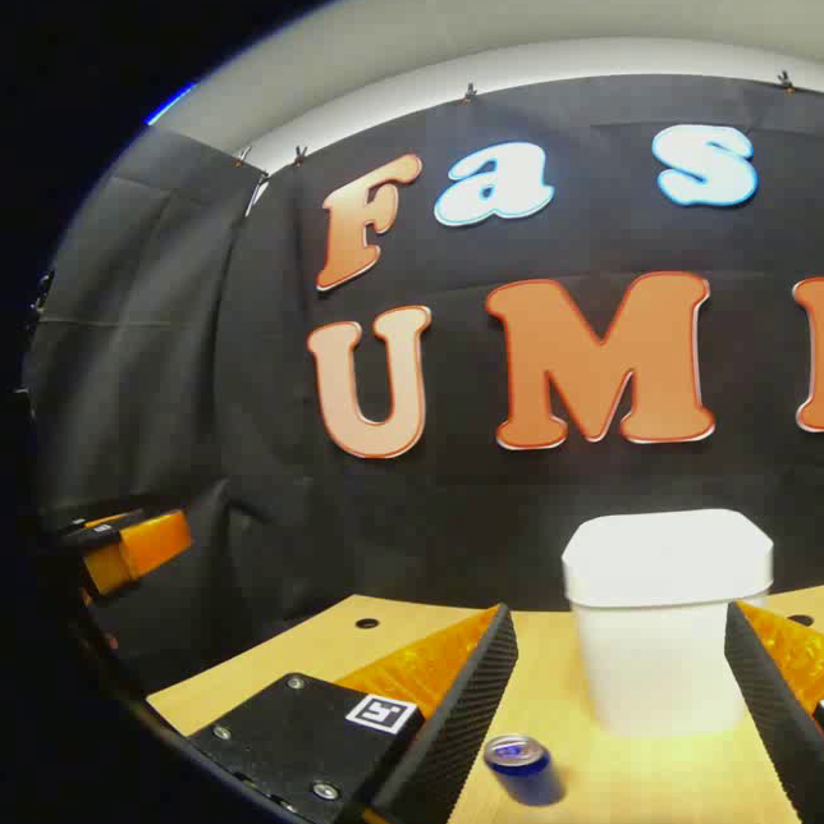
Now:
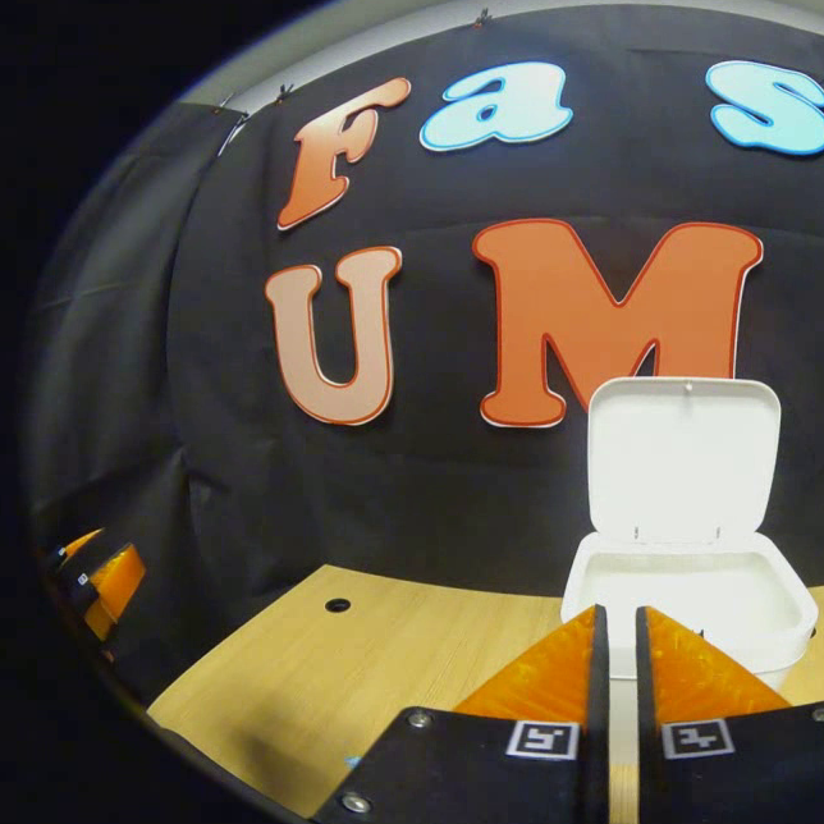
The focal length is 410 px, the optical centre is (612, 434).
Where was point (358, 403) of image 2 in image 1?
[393, 438]
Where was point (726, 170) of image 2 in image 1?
[674, 225]
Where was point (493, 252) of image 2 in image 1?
[501, 308]
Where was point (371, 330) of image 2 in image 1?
[405, 375]
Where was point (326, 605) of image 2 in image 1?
[355, 624]
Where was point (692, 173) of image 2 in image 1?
[648, 231]
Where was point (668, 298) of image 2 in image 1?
[639, 335]
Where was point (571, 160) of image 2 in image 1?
[555, 230]
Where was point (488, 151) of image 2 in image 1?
[490, 226]
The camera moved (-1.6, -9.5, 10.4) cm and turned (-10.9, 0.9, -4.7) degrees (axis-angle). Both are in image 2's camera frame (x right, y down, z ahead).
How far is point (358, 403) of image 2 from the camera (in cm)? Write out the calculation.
In image 1: (393, 438)
Lens distortion: too large to triangulate
Depth ≈ 50.8 cm
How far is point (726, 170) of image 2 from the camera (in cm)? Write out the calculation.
In image 1: (674, 225)
Lens distortion: too large to triangulate
Depth ≈ 39.2 cm
